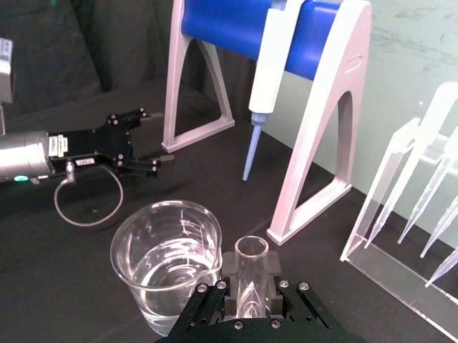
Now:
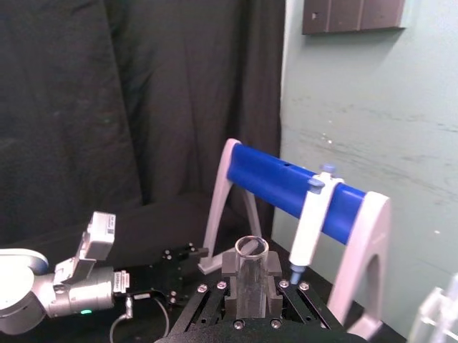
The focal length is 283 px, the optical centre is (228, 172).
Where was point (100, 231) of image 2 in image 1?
out of view
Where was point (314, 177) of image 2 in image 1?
out of view
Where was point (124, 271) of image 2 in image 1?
[61, 136]
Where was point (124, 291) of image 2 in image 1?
[61, 155]
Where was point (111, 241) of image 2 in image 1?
[6, 71]
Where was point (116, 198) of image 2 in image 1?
[68, 84]
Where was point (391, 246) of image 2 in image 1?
[370, 126]
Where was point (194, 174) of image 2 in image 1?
[158, 57]
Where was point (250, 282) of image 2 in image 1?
moved
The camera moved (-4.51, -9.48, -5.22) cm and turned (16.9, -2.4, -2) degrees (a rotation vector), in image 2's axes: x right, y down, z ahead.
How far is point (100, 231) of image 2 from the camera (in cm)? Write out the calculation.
Same point in image 1: out of view, so can't triangulate
Depth by eye ≈ 30.6 cm
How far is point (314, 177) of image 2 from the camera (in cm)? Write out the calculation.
Same point in image 1: out of view, so can't triangulate
Depth by eye ≈ 35.8 cm
